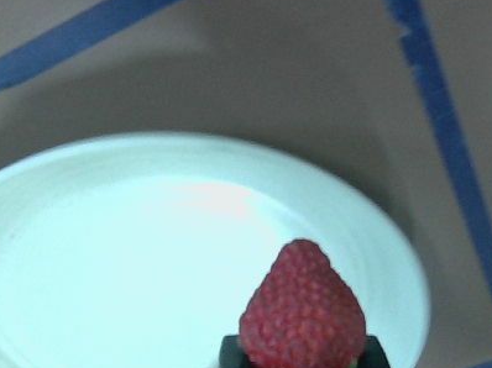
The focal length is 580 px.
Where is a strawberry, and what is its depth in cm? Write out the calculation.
Position in the image: (302, 321)
Endpoints: (255, 291), (358, 356)
Size in the image = √((358 − 255)² + (356 − 291)²) = 122 px
True size ≈ 2.8 cm
Distance = focal length × true size / size in the image = 580 × 2.8 / 122 = 13.3 cm
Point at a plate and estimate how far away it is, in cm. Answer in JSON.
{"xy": [76, 293], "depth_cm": 23.1}
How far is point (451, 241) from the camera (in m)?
0.236
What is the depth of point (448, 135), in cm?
20.3
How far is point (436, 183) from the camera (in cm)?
21.6
